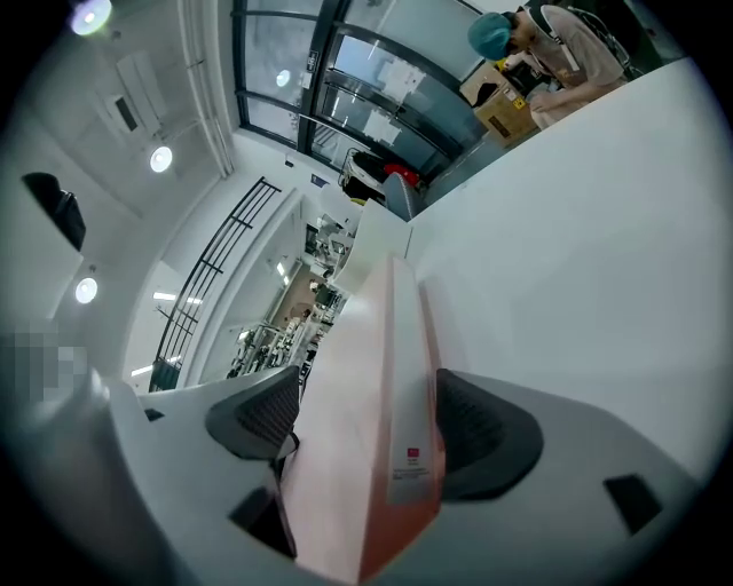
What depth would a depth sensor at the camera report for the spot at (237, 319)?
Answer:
4.15 metres
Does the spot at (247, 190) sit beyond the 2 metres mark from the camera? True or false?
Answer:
true
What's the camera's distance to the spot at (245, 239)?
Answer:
3.36 metres
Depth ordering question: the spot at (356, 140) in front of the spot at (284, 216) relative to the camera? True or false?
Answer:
true
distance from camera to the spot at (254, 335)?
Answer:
3.36 metres
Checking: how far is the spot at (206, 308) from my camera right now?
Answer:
2.90 metres
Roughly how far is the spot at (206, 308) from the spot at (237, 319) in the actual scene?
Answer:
1.34 metres
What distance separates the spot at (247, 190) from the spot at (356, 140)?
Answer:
3.24 metres
